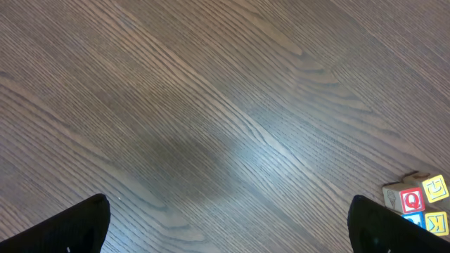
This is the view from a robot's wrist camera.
> To get my fingers lined up with the yellow block at (436, 221), which way and how far do I move sideways? A rough figure will do.
right by 11 inches
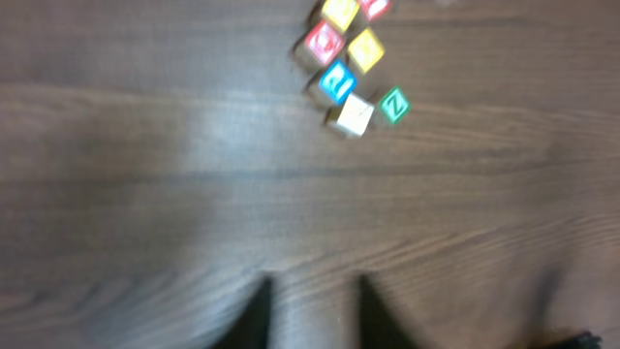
> To get my fingers lined up with the yellow block at (366, 49), which way and how far do I move sideways? A rough figure will do.
right by 2 inches
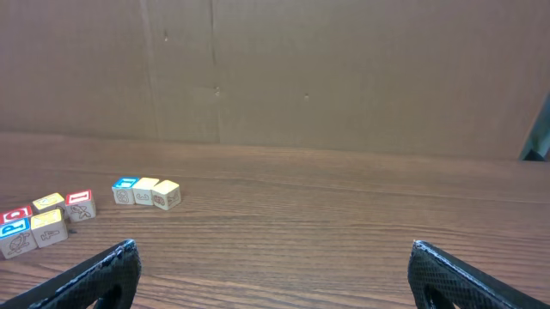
> To get my fingers lined up with the yellow block at (50, 217), which way and how far do I move sideways? A rough figure will do.
left by 11 inches
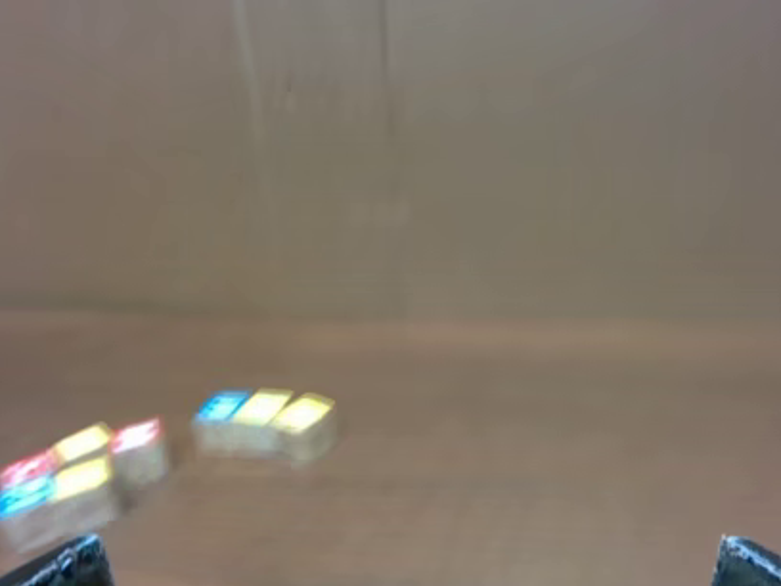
> To get my fingers lined up with the yellow block at (83, 477), which way and how far do I move sideways? A rough figure will do.
left by 8 inches
